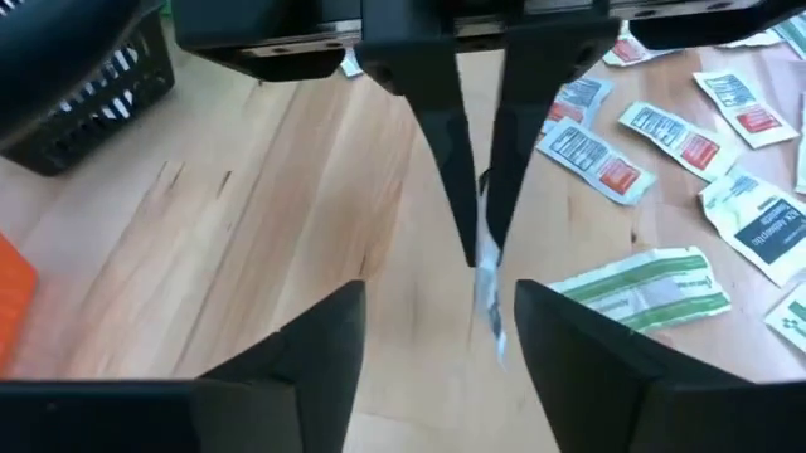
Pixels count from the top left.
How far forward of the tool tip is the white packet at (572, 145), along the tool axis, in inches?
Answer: 5.6
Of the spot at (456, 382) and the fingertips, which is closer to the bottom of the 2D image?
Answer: the spot at (456, 382)
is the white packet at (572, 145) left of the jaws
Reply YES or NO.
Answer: NO
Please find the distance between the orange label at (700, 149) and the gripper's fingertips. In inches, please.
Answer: 8.4
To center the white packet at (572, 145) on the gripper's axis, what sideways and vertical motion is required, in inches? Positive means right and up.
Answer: 3.4, 0.8
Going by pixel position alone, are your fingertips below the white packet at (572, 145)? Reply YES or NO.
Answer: YES
